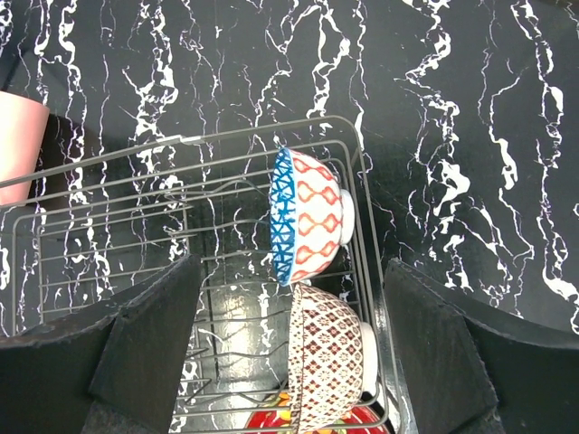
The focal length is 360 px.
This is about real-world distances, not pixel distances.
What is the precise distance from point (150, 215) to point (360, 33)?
323 mm

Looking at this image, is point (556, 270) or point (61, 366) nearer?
point (61, 366)

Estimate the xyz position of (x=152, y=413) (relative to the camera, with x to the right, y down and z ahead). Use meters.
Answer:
(-0.040, 0.055, 0.100)

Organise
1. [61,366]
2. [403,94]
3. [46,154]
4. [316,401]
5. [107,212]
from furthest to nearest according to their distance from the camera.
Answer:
[46,154]
[107,212]
[403,94]
[316,401]
[61,366]

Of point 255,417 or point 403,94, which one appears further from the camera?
point 403,94

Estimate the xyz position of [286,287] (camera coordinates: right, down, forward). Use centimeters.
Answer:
(-0.7, 7.1, 38.1)

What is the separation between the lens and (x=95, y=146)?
45.0 centimetres

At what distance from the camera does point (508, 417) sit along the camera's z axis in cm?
6.5

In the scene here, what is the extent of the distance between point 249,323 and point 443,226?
0.748 ft

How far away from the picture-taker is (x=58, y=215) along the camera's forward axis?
17.62 inches

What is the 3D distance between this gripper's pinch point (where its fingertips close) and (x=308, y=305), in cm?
12.1

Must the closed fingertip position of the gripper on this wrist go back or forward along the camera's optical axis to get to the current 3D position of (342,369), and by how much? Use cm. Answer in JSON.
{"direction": "forward", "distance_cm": 9.6}

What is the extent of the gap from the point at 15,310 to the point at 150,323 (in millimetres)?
469

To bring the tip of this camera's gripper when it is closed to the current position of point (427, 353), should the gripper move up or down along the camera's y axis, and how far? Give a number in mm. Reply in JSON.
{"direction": "down", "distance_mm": 18}

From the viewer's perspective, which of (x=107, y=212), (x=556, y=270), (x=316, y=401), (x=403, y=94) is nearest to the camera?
(x=316, y=401)

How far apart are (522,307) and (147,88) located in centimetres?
48.9

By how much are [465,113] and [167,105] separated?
0.345m

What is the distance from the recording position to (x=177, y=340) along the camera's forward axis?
12.1 centimetres

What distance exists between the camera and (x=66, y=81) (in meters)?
0.472

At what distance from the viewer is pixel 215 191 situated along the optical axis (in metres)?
0.411

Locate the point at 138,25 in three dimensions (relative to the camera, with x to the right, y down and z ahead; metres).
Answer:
(-0.203, -0.257, 0.462)

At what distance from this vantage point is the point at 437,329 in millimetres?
92

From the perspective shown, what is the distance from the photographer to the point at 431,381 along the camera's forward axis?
0.315ft

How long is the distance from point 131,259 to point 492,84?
0.447m

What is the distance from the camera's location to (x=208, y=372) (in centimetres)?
38.5

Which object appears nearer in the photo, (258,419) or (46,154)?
(258,419)

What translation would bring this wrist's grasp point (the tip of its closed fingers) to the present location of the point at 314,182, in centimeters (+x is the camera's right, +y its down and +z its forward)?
(1.7, -4.8, 11.3)
